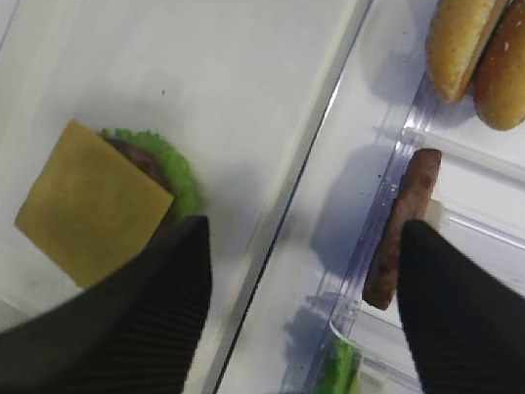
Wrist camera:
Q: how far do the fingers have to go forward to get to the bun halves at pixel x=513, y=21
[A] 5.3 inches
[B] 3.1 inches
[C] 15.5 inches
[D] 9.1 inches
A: [A]
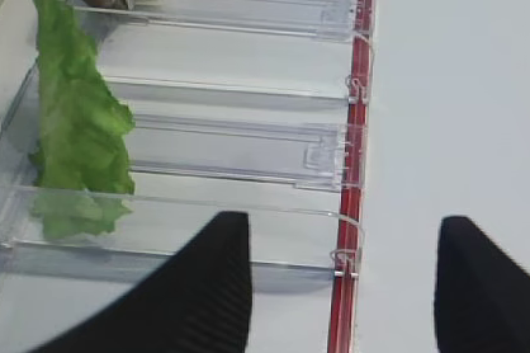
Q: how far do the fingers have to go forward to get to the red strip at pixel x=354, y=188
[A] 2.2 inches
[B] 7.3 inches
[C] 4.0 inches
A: [B]
